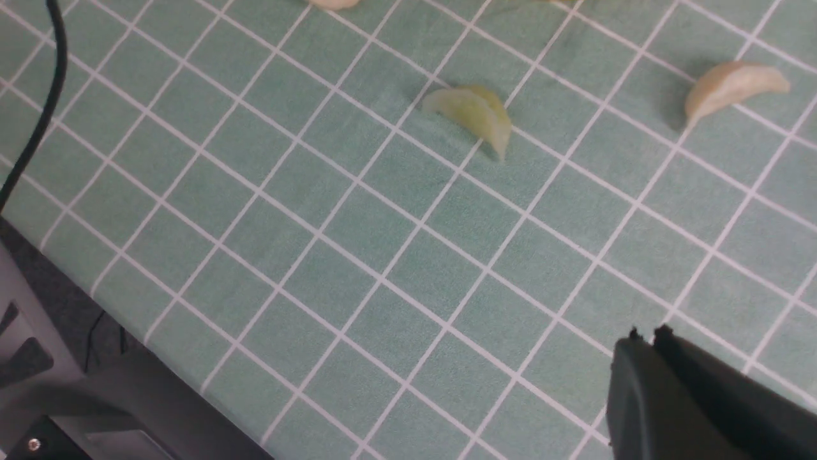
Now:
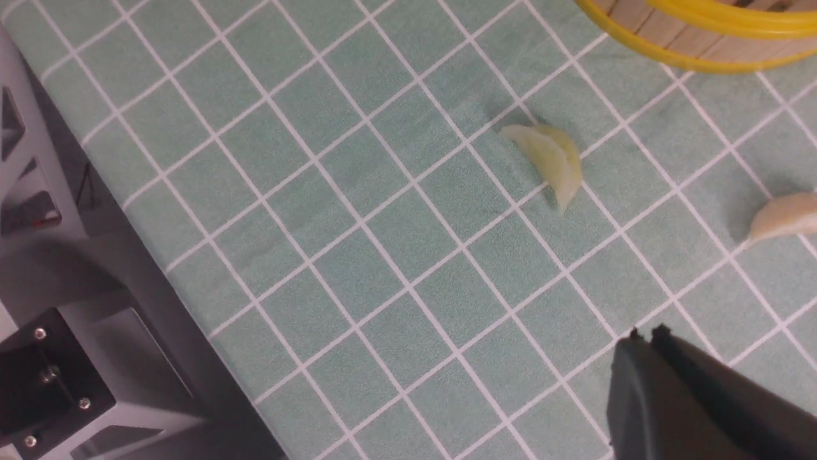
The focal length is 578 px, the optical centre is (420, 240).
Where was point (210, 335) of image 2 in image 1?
[201, 389]
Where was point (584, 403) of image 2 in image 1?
[586, 331]
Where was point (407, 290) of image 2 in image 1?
[380, 282]
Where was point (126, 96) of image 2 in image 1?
[72, 192]
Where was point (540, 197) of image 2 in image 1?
[480, 154]
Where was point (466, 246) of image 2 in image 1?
[424, 222]
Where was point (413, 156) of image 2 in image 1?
[349, 157]
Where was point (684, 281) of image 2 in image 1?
[641, 184]
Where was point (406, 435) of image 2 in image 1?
[423, 428]
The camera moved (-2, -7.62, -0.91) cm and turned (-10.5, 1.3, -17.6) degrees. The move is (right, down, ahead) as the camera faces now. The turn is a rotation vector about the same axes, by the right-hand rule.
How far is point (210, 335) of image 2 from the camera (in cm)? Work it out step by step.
Same point in image 1: (201, 389)
Lens distortion: small
Corrected for the turn = (201, 389) rotated by (10.5, -1.3, 17.6) degrees = (172, 209)
Shift in y = 209 - 335 = -126 px
Pixels from centre = 209 - 240 = -31 px
Depth = (focal length * move down - pixels from centre * move ahead) / shift = (578 * (-7.62) - (-31) * (-0.91)) / (-126) = (-4404.36 - 28.21) / (-126) = -4432.57 / (-126) = 35.2 cm
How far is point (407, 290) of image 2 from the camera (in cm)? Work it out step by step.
Same point in image 1: (380, 282)
Lens distortion: small
Corrected for the turn = (380, 282) rotated by (10.5, -1.3, 17.6) degrees = (372, 161)
Shift in y = 161 - 290 = -129 px
Pixels from centre = 161 - 240 = -79 px
Depth = (focal length * move down - pixels from centre * move ahead) / shift = (578 * (-7.62) - (-79) * (-0.91)) / (-129) = (-4404.36 - 71.89) / (-129) = -4476.25 / (-129) = 34.7 cm
